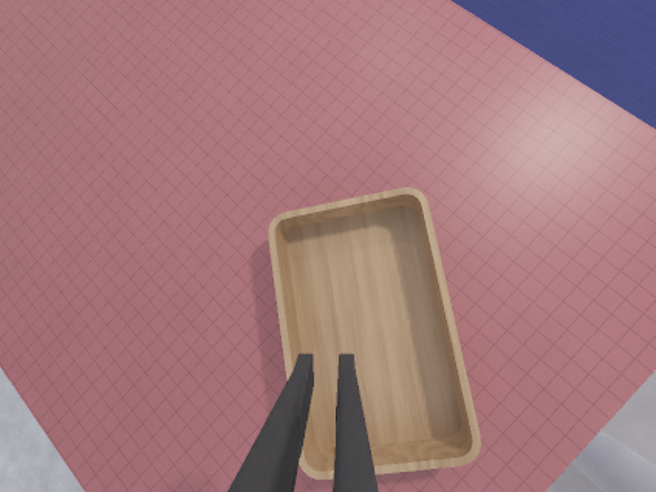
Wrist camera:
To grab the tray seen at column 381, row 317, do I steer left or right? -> Hmm, right.
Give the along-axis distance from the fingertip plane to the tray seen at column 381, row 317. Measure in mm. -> About 179 millimeters.
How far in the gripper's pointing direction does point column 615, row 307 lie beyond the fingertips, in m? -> Estimated 0.160 meters.
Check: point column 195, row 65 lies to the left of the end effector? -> Yes.
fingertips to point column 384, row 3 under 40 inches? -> Yes.
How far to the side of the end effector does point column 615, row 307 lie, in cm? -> 25.8 centimeters right, roughly.
